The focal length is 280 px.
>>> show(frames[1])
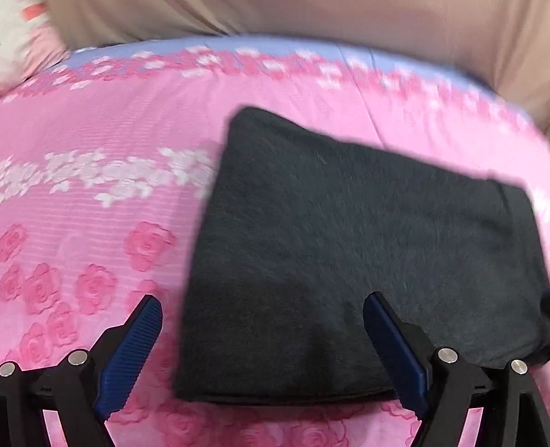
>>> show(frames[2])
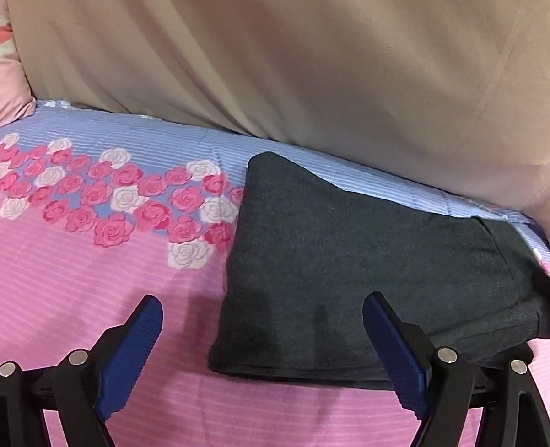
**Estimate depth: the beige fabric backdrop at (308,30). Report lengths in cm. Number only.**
19.9

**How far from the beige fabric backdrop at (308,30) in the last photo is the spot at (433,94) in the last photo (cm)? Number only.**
12.9

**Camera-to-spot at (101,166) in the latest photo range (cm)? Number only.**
25.5

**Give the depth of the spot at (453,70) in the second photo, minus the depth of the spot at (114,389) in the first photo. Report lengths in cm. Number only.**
12.7

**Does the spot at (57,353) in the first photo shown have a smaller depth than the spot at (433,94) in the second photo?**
yep

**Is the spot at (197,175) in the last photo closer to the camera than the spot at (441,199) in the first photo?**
nope

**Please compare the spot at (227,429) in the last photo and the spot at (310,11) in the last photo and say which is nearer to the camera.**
spot at (227,429) in the last photo

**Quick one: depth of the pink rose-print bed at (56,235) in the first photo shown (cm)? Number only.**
17.1

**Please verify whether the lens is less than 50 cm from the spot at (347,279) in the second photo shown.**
yep

